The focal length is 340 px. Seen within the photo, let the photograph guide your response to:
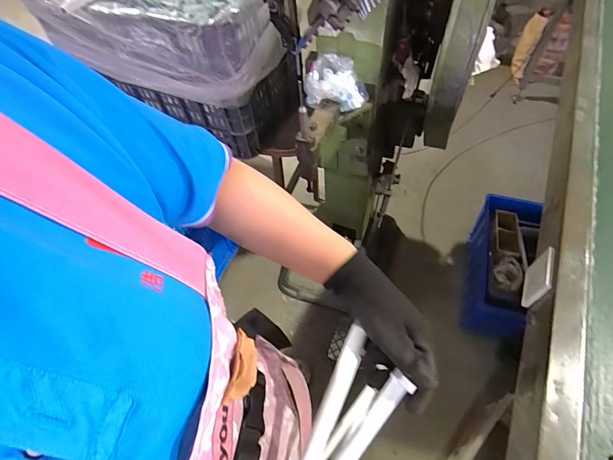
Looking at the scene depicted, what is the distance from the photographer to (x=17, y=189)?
16.3cm

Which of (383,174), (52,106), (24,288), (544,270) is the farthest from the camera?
(383,174)

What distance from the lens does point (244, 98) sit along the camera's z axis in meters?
0.902

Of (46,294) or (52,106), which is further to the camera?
(52,106)

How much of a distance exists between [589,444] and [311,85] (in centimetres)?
80.7

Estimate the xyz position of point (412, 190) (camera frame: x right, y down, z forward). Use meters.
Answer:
(0.611, -0.226, 1.922)

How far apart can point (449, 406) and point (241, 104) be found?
134.0cm

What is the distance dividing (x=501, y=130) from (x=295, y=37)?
6.974 ft

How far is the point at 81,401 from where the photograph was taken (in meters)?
0.153

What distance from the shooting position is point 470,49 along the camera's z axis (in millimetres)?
736

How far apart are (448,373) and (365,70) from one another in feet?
4.053

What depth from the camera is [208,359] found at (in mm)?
206

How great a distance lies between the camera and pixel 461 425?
1219 mm

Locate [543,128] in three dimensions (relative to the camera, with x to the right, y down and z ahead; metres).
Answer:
(1.620, -0.690, 2.247)

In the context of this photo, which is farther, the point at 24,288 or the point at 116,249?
the point at 116,249

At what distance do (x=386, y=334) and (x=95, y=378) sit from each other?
0.231 m

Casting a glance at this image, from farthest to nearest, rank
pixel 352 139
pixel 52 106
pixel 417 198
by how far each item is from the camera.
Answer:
pixel 417 198
pixel 352 139
pixel 52 106

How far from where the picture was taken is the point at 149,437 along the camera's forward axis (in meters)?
0.170

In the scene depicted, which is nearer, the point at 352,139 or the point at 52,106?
the point at 52,106

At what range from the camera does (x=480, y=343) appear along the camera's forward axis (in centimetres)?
137.7

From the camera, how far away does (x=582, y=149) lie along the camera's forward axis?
2.436 feet

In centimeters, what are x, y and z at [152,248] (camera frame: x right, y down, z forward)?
(-8.9, 1.1, 20.4)

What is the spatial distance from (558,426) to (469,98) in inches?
85.38
